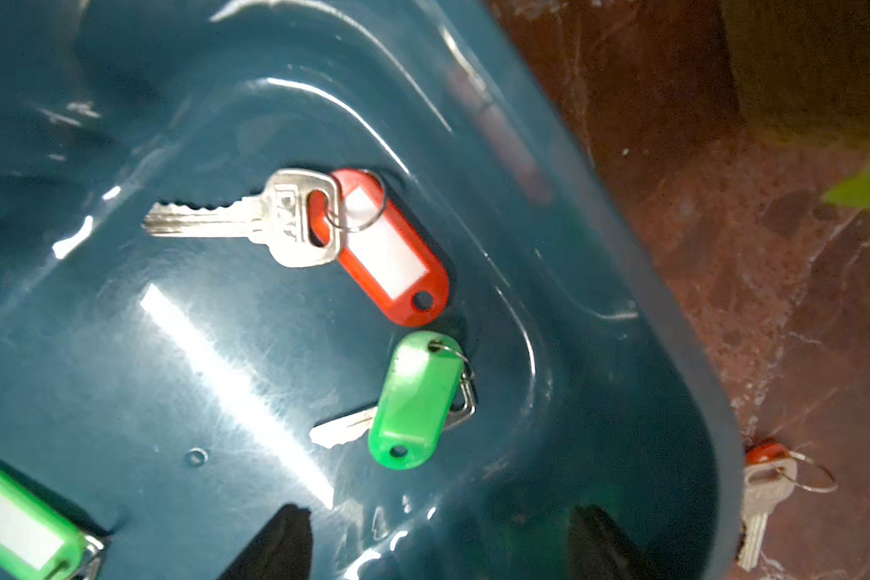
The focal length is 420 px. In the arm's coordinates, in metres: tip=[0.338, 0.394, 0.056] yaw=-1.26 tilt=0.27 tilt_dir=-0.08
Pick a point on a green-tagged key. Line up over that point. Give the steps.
Green-tagged key: pixel (418, 398)
Where the gripper would land: (429, 436)
Error right in the picture ≈ -0.003 m
Error up in the picture ≈ 0.011 m
Picture right, in the arm's axes = (cos(yaw), sin(yaw)) = (cos(-1.26), sin(-1.26)) = (0.306, -0.952)
Picture up, in the arm's axes = (-sin(yaw), cos(yaw)) = (0.952, 0.306)
Move = error right · picture right + error up · picture up = -0.003 · (0.306, -0.952) + 0.011 · (0.952, 0.306) = (0.010, 0.006) m
Goal = tip + move = (0.338, 0.394) + (0.010, 0.006) = (0.348, 0.400) m
Distance to move = √(0.010² + 0.006²) = 0.012 m
Lined up already (within 0.02 m)? 0.012 < 0.02, so yes
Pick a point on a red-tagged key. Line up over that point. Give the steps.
Red-tagged key: pixel (392, 244)
Where the gripper would land: (429, 436)
Error right in the picture ≈ -0.010 m
Error up in the picture ≈ 0.055 m
Picture right, in the arm's axes = (cos(yaw), sin(yaw)) = (cos(-1.26), sin(-1.26)) = (0.306, -0.952)
Picture up, in the arm's axes = (-sin(yaw), cos(yaw)) = (0.952, 0.306)
Move = error right · picture right + error up · picture up = -0.010 · (0.306, -0.952) + 0.055 · (0.952, 0.306) = (0.049, 0.026) m
Goal = tip + move = (0.338, 0.394) + (0.049, 0.026) = (0.387, 0.420) m
Distance to move = √(0.049² + 0.026²) = 0.055 m
Lined up already (within 0.02 m)? 0.055 ≥ 0.02, so no
